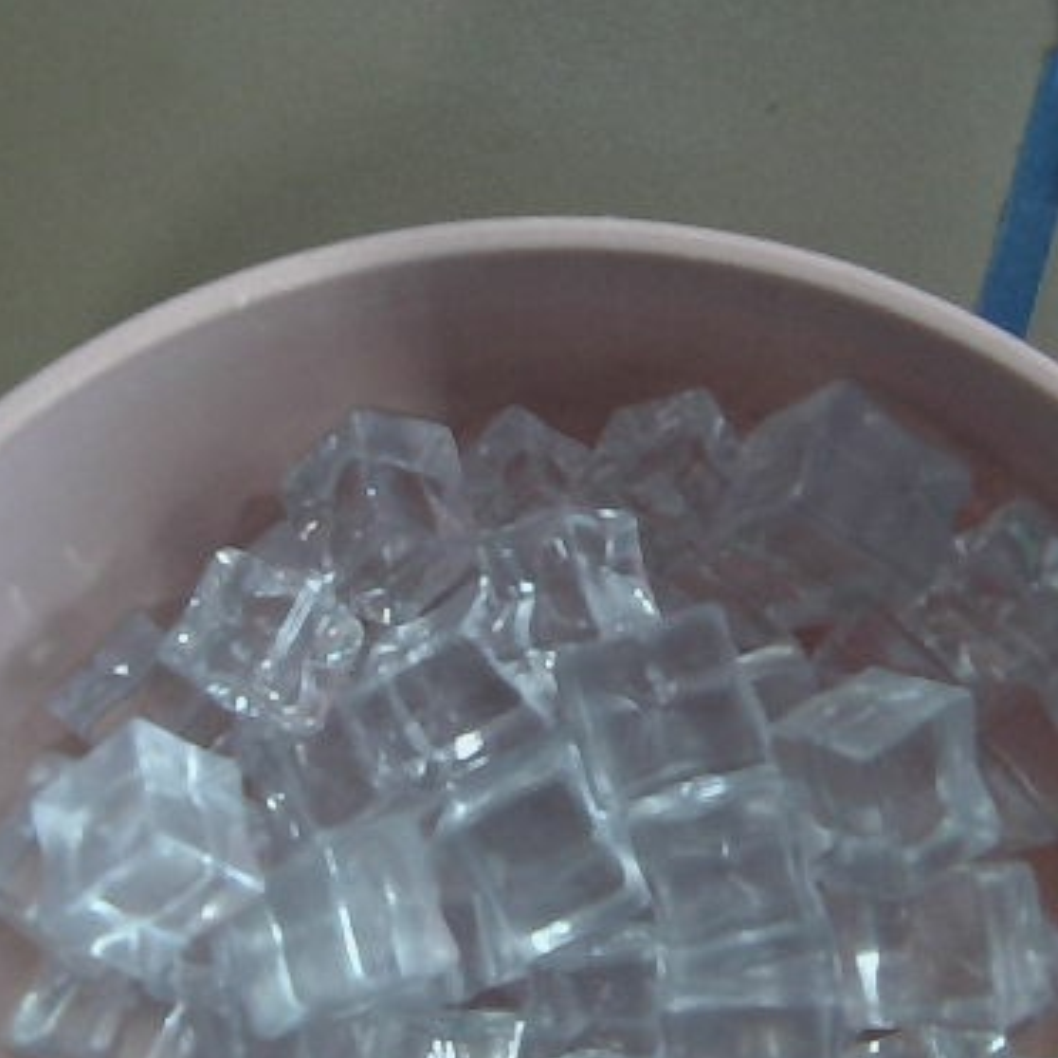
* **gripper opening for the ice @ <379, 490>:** 2.4 centimetres
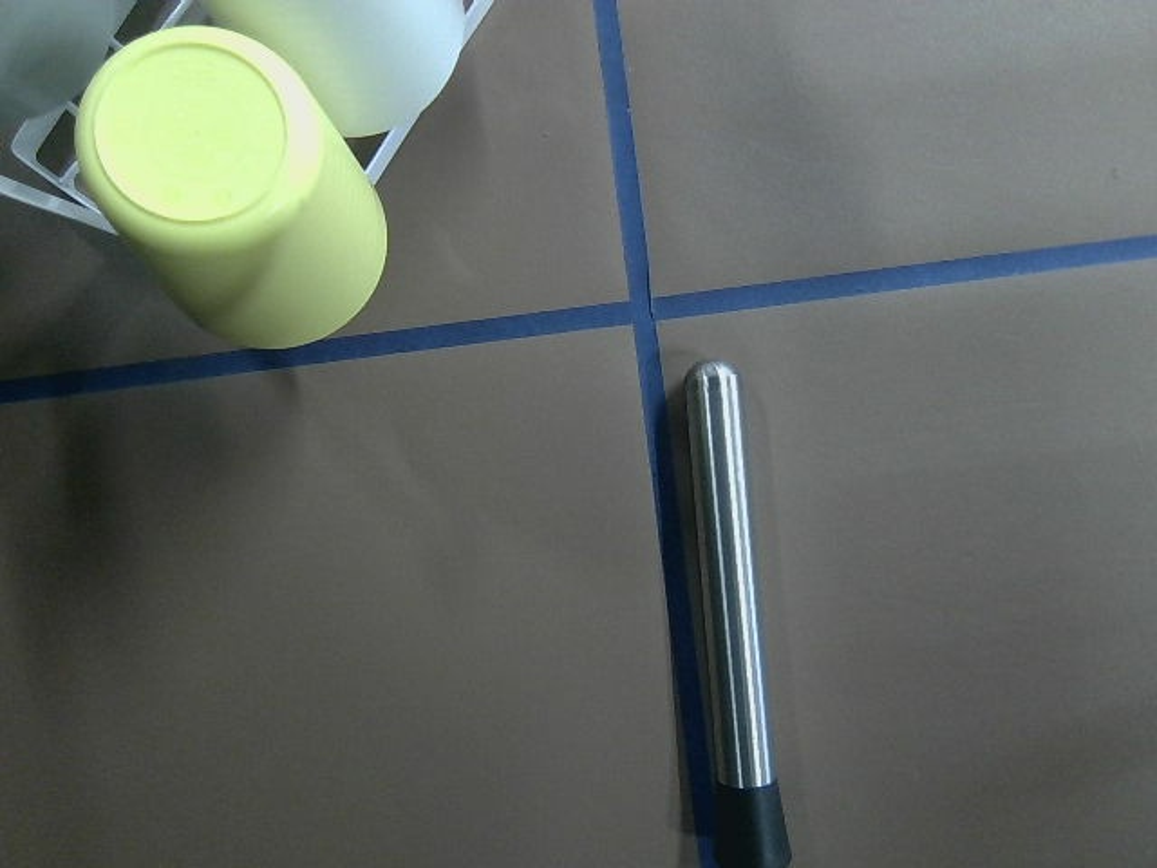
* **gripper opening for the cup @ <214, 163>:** 5.6 centimetres
